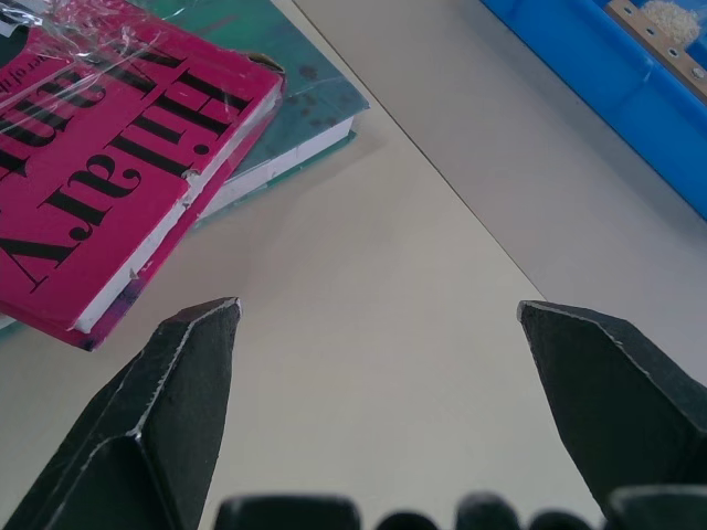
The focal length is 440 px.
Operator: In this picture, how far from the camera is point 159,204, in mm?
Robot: The camera is 181 millimetres from point 159,204.
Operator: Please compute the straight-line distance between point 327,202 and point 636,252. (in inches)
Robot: Somewhere around 9.9 inches.
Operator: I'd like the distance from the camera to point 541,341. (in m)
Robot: Roughly 0.094 metres.
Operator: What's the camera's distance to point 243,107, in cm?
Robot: Around 21.7 centimetres.
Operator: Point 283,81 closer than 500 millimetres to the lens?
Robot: yes
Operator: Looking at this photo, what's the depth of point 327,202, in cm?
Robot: I'd estimate 27.5 centimetres.
